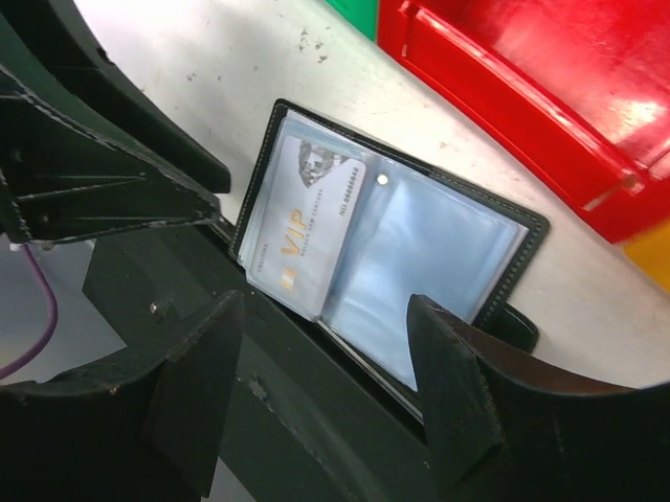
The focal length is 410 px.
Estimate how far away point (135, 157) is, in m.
0.173
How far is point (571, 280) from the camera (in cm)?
17.4
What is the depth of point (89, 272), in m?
0.355
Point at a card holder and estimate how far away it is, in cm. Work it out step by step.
Pixel: (352, 227)
Edge pixels: (334, 336), (415, 159)
Span in the image = √((415 − 334)² + (336 − 159)²) = 195 px
Actual span ≈ 10.3 cm
Distance from the camera = focal length × actual span ÷ span in the image = 410 × 10.3 ÷ 195 = 21.7 cm
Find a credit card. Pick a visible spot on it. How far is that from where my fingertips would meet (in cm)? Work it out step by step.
Where the fingertips would meet: at (324, 301), depth ≈ 14.9 cm
Credit card: at (317, 182), depth ≈ 21.6 cm
Forward = object depth − fingertip depth = 21.6 − 14.9 = 6.7 cm
Right of the fingertips ≈ -0.5 cm
Down from the fingertips ≈ -5.4 cm
Total distance = √(forward² + right² + down²) = √(6.7² + (-0.5)² + (-5.4)²) = 8.6 cm
